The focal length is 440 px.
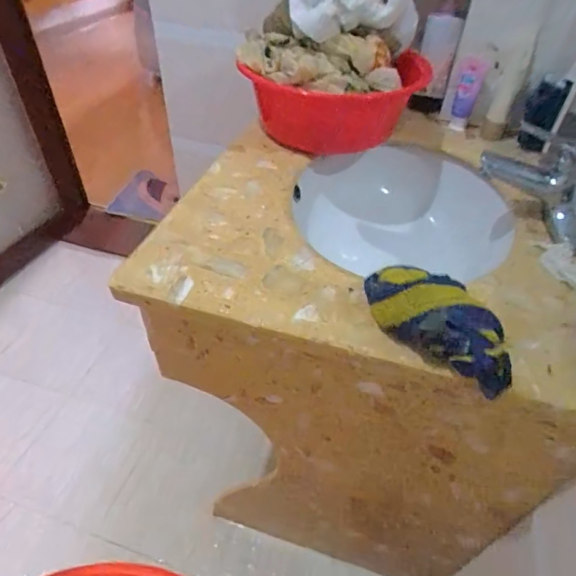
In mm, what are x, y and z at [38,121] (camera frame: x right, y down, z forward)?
(-872, -582, 1528)

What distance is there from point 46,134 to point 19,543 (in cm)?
126.8

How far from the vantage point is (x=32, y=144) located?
4.982 feet

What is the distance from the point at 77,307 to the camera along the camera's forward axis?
1.564m

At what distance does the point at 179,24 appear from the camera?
41.36 inches

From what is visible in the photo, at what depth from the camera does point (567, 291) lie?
534 mm

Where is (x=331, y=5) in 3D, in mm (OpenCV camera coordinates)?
(63, -410, 634)

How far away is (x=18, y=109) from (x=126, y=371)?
3.082ft

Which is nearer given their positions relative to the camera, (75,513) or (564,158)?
(564,158)

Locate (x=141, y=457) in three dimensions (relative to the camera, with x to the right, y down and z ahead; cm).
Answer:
(-40.9, 47.2, 121.7)

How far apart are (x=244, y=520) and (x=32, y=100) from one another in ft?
4.807

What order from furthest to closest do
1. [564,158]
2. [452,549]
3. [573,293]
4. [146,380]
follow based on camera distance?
[146,380] → [452,549] → [564,158] → [573,293]

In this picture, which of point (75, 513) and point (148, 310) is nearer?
point (148, 310)

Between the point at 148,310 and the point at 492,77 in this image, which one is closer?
the point at 148,310

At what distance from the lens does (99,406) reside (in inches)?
52.70

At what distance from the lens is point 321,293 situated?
19.88 inches

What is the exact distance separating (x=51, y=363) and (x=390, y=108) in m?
1.304

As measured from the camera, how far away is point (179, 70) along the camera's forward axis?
1.186 m

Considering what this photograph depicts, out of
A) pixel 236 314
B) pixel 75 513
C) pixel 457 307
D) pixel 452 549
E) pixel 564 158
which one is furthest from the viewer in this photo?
pixel 75 513

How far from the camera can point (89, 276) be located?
65.96 inches

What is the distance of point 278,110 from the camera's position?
730mm

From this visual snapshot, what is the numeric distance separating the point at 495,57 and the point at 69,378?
1.424m

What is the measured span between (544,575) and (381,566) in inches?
14.55
